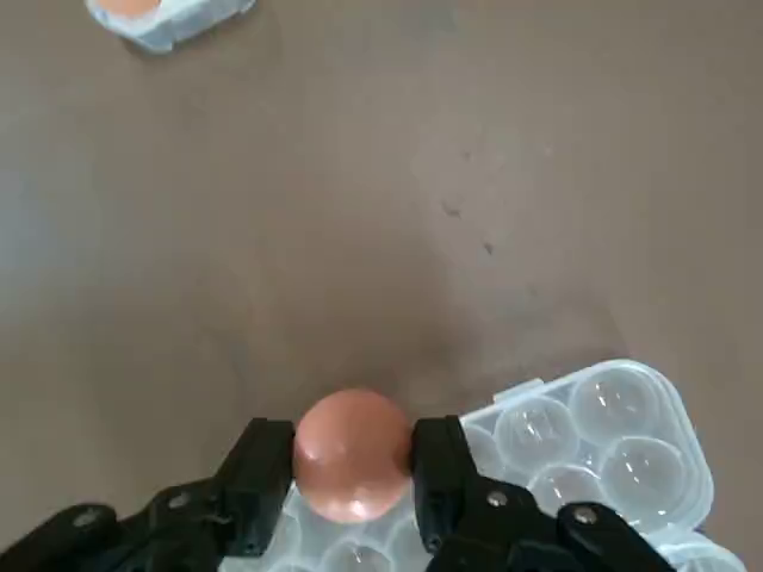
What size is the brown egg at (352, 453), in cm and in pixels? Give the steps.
Real size ≈ 3.6 cm
Opposite edges: (352, 390), (352, 522)
Size in pixels = 522 - 390 = 132 px
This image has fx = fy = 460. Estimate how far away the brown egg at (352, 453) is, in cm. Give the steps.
Depth = focal length * real size / size in pixels = 460 * 3.6 / 132 = 12.5 cm
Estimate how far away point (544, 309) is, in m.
0.297
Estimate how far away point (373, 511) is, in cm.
12.7
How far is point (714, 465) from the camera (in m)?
0.294
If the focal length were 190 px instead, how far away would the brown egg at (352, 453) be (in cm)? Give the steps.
Depth = focal length * real size / size in pixels = 190 * 3.6 / 132 = 5.2 cm
